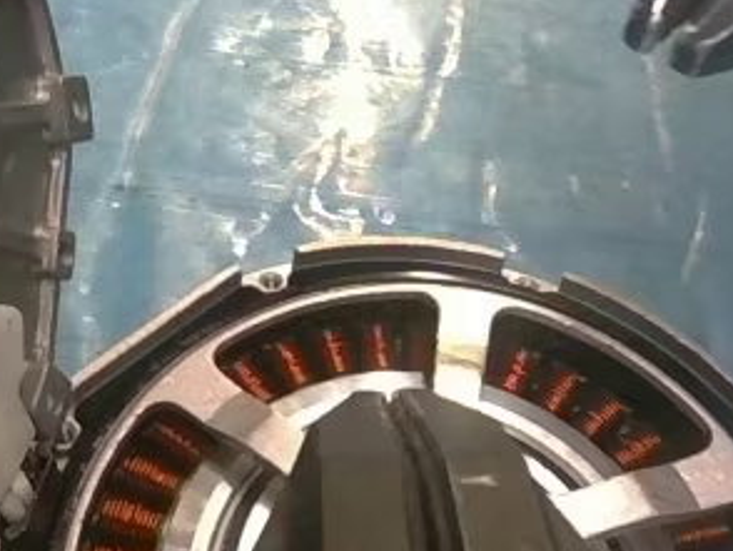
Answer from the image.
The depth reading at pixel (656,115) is 23 cm.
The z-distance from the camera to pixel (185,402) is 11 cm.
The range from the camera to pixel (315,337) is 12 cm.
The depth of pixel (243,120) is 20 cm.
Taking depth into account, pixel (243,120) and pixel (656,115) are 9 cm apart.
